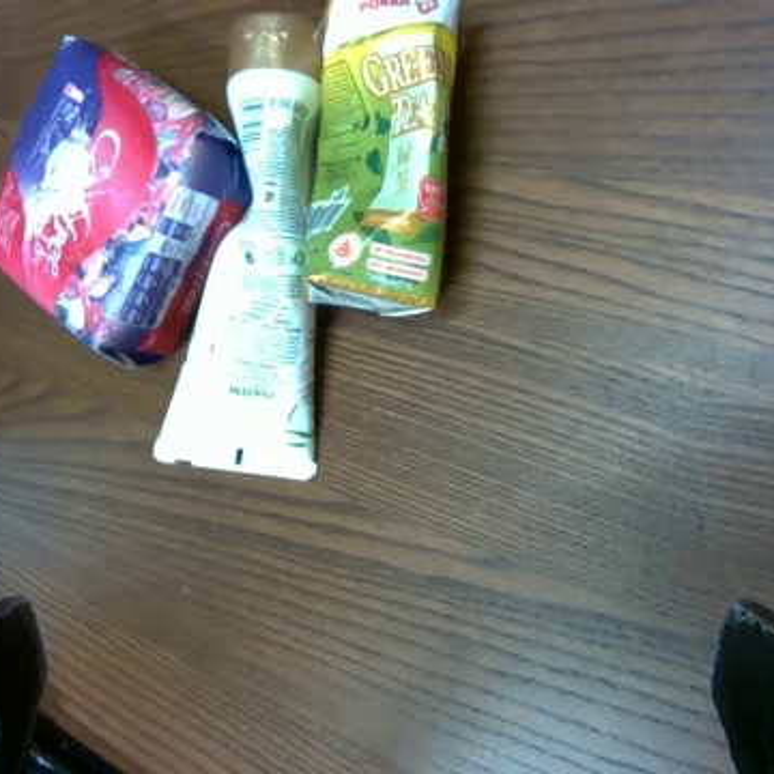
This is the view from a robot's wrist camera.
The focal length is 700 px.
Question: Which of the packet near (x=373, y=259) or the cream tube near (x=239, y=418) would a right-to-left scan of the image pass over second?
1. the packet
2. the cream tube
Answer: 2

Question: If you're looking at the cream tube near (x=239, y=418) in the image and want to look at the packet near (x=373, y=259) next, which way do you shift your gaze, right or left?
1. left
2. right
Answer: 2

